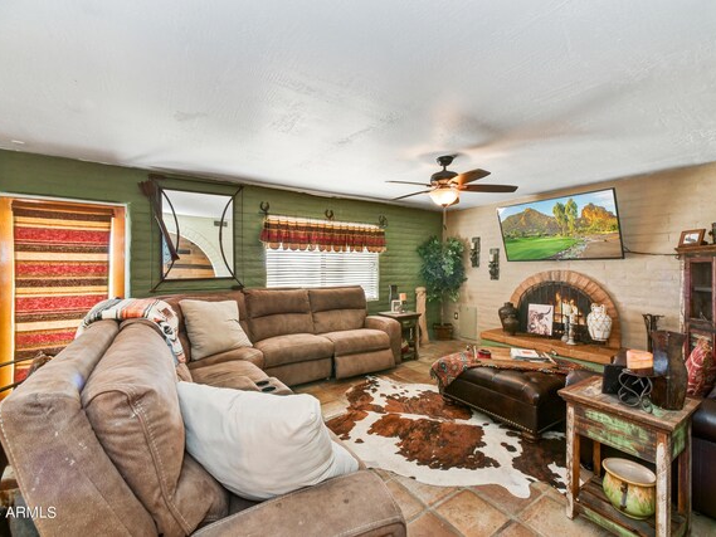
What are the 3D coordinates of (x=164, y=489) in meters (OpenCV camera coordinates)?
(-0.51, 0.58, 0.89)

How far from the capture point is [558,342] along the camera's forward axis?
4.11 m

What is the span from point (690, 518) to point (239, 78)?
10.8ft

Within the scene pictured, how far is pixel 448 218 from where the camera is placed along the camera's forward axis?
6.15m

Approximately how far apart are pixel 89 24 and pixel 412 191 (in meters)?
3.72

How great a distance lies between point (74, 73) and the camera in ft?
6.22

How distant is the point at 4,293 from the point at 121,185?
1421 millimetres

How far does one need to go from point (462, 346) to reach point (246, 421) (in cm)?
484

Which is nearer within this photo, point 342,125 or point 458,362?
point 342,125

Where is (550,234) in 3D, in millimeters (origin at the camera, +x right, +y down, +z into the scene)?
(2611, -460, 4381)

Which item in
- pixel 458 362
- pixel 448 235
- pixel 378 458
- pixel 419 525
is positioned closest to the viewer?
pixel 419 525

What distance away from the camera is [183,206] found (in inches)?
154

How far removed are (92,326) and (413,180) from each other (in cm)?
341

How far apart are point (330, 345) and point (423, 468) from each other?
184cm

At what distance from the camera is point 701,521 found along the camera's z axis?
1.68m

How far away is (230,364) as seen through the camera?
2.88 m

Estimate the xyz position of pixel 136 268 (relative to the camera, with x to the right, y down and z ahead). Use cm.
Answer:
(-240, 0, 368)

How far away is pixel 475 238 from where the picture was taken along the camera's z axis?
5640 mm

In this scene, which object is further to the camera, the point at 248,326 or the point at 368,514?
the point at 248,326

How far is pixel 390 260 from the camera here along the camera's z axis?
5.63 meters

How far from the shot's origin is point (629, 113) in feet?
7.42

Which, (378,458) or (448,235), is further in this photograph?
(448,235)

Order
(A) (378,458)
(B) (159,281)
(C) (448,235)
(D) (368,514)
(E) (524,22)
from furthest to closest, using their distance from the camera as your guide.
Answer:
(C) (448,235)
(B) (159,281)
(A) (378,458)
(E) (524,22)
(D) (368,514)
